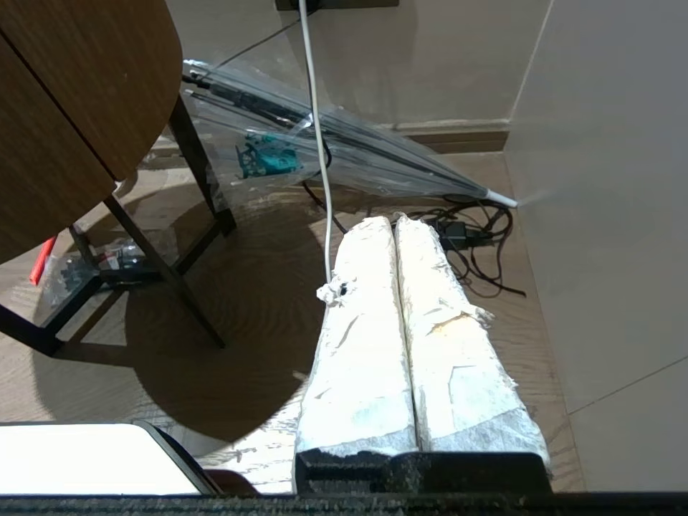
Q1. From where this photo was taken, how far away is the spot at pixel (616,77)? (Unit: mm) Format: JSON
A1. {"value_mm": 428}

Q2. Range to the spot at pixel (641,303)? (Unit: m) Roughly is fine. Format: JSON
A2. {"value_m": 0.42}

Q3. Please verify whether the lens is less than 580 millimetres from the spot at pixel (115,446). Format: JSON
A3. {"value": true}

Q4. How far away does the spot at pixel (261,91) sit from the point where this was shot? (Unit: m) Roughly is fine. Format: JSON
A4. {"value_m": 0.73}

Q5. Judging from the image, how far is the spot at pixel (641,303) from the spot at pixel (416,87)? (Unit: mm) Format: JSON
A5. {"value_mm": 480}

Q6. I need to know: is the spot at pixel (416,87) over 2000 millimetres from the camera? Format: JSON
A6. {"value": false}

